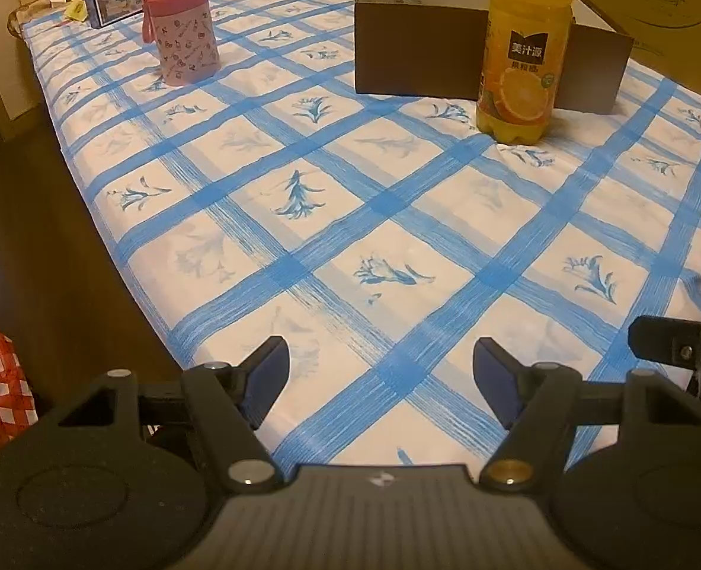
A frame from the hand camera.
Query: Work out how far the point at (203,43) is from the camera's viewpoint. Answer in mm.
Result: 514
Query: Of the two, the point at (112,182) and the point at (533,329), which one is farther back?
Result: point at (112,182)
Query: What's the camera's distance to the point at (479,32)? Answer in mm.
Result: 418
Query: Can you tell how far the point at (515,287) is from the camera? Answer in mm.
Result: 318
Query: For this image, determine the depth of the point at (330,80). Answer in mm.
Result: 528
